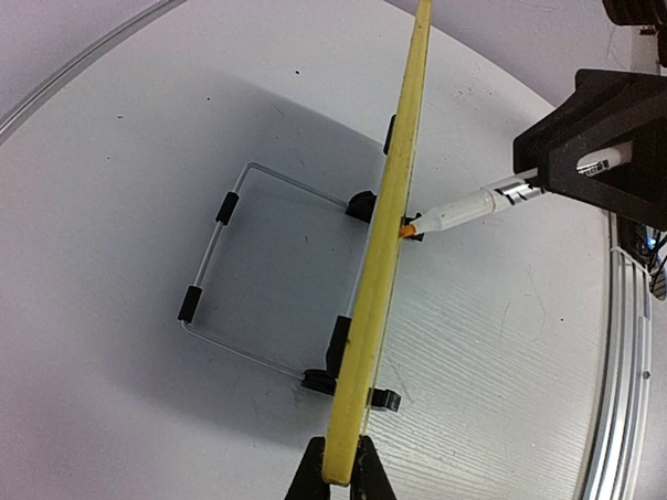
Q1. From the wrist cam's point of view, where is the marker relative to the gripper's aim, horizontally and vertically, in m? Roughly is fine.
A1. 0.06 meters right and 0.06 meters up.

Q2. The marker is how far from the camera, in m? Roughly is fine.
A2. 0.12 meters.

